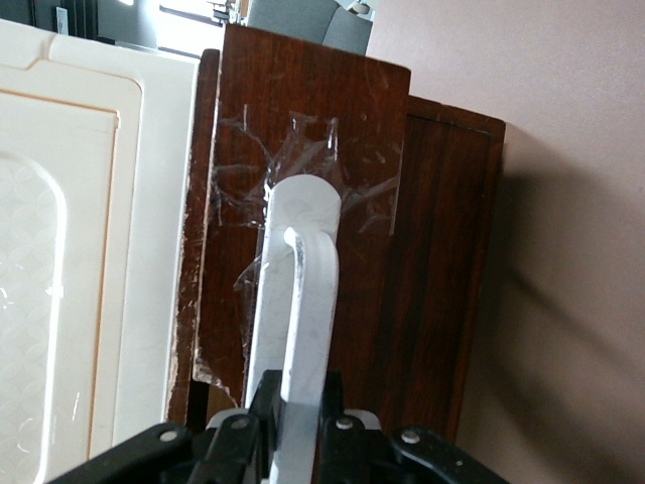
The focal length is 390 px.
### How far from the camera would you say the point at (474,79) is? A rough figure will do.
315 mm or so.

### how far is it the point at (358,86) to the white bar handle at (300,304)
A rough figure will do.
About 91 mm, straight-line.

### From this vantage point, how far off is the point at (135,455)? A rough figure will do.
98 mm from the camera.

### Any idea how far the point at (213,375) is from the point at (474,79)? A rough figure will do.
About 296 mm apart.

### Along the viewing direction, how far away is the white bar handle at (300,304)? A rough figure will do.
About 129 mm.

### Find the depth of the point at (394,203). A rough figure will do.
About 170 mm.

